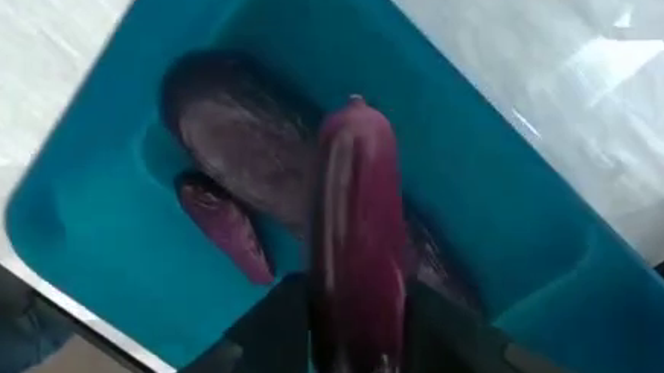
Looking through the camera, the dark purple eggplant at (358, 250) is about 3.5 inches away.
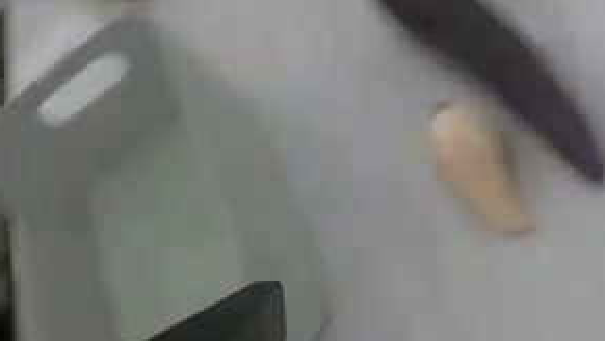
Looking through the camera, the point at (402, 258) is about 13.0 inches away.
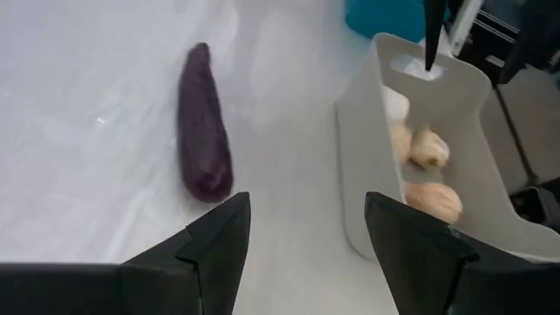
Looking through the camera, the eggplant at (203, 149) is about 7.3 inches away.
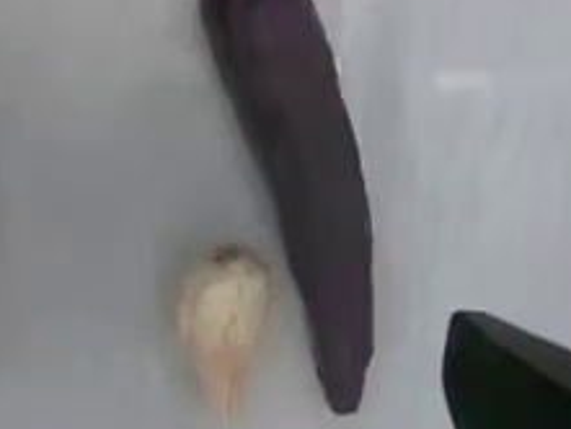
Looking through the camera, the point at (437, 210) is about 12.9 inches away.
